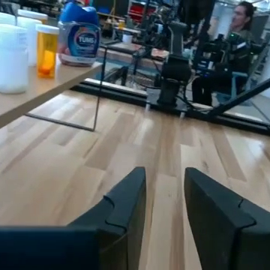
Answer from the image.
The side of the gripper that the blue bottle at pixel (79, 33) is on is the left.
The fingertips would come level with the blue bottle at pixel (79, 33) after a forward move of 0.31 metres.
